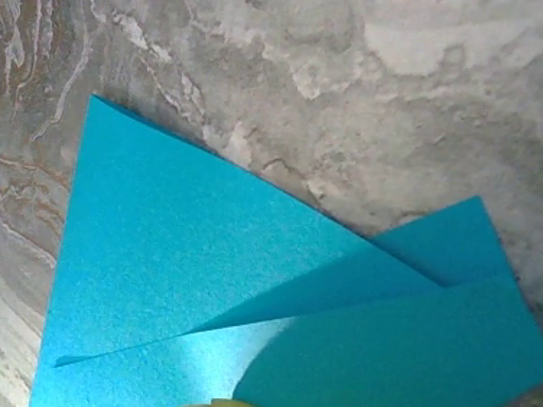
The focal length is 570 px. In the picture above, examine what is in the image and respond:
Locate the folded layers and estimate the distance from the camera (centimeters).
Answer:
(178, 261), 9.5 centimeters

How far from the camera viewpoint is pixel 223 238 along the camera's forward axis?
0.09m

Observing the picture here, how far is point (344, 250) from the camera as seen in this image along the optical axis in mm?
76

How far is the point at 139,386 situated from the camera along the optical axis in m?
0.10

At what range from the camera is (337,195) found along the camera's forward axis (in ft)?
0.26

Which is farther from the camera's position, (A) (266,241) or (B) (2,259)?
(B) (2,259)

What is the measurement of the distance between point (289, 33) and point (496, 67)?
0.092 feet

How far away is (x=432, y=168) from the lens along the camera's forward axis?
0.07m

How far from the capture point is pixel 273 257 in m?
0.08

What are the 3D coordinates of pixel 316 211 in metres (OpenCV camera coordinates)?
(0.006, 0.001, 0.079)

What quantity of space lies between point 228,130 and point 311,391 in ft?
0.13

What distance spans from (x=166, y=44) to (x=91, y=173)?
0.03 metres

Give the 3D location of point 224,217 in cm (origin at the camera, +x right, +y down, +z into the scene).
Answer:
(-0.7, 0.2, 8.8)

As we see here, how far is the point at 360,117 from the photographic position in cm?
7.5

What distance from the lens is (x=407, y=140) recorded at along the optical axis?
0.07 metres

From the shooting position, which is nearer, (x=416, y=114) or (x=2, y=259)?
(x=416, y=114)

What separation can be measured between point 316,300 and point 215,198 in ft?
0.08
